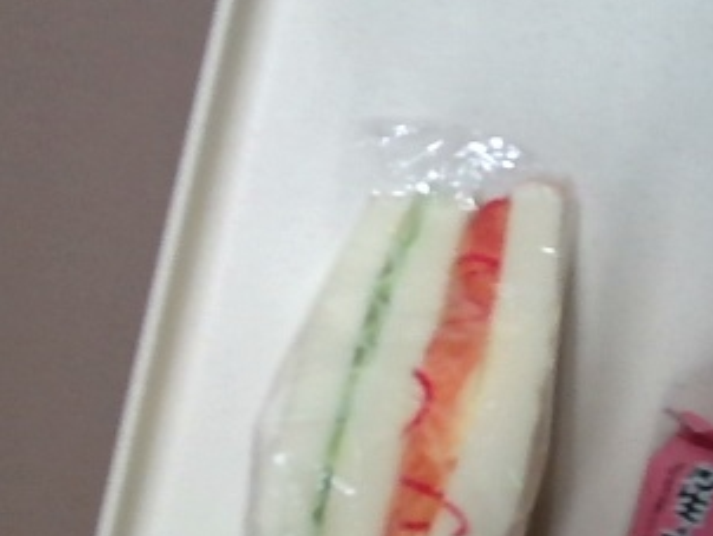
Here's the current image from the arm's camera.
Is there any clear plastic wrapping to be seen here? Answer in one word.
Yes
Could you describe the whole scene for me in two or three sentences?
A plastic-wrapped sandwich with green and orange-red layers between pale slices sits on a white surface with a raised rim. Part of a pink packet with dark lettering pokes in at the lower right. Beyond the rim on the left is a plain brownish-grey area.
Determine the distance from point <322, 525> to point <612, 515>. [inches] Just the number.
3.4
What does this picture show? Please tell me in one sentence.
A sandwich in clear plastic wrap lies on a white tray-like surface, with part of a pink packet at the right edge.
For the sandwich located at <404, 466> and point <119, 173>, which is farther from the camera?
point <119, 173>
What is the distance between point <62, 142> and the sandwich located at <404, 466>, measured point to point in inches? Just the number.
5.5
What's the distance to point <62, 142> from the camera position in inches? Just the number.
9.6
